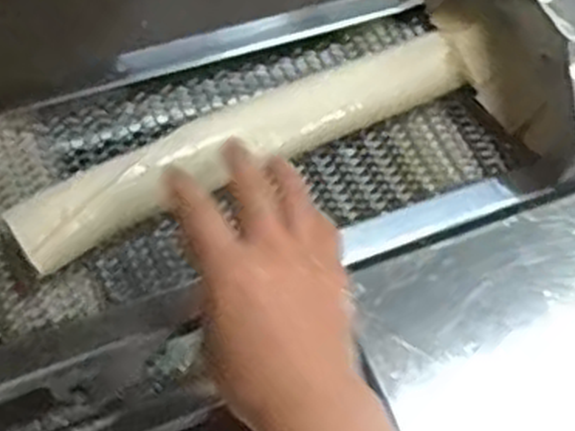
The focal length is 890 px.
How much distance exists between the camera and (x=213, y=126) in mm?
587

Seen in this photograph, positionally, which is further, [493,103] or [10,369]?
[493,103]

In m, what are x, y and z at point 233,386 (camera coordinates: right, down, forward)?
(-0.027, 0.085, 0.442)

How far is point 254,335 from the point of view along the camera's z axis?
1.458 feet

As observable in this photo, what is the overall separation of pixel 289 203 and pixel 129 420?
226 millimetres

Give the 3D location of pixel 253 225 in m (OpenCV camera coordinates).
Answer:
(-0.019, 0.006, 0.487)

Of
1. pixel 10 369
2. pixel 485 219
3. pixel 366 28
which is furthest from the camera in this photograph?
pixel 366 28

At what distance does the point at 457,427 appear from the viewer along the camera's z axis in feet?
1.827

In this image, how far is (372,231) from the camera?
0.596 meters

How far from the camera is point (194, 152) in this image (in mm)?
579

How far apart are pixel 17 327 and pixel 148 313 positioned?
0.267ft

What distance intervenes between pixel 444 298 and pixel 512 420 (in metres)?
0.088

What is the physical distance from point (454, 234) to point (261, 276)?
7.46 inches

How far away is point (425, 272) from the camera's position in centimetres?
58.5

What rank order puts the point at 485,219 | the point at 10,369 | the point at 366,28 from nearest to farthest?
1. the point at 10,369
2. the point at 485,219
3. the point at 366,28

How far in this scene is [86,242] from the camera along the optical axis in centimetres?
56.5

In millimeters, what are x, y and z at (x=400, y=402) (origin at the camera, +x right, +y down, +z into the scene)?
(71, 117, 552)

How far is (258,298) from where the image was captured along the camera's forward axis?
1.489 ft

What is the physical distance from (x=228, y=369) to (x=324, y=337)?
52mm

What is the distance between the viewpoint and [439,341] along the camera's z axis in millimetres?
566

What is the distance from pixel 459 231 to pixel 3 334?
0.992 ft

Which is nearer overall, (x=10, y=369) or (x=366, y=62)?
(x=10, y=369)

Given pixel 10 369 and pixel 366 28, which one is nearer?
pixel 10 369
